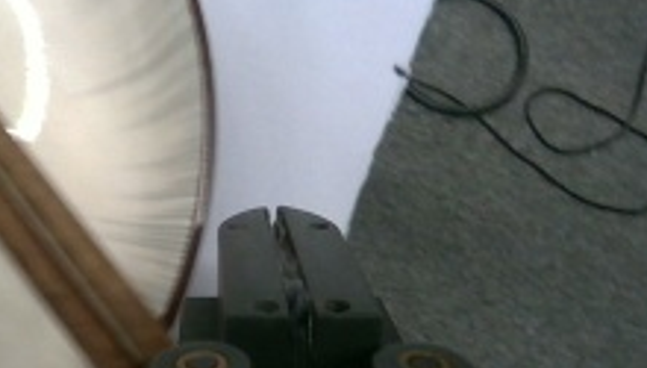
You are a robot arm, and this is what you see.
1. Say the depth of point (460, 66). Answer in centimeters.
88.6
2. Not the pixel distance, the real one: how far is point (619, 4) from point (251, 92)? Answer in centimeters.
92.2
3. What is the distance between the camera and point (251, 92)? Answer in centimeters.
15.4
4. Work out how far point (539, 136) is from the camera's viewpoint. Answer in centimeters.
89.1
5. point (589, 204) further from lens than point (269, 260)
Yes.
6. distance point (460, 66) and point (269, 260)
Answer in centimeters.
83.0
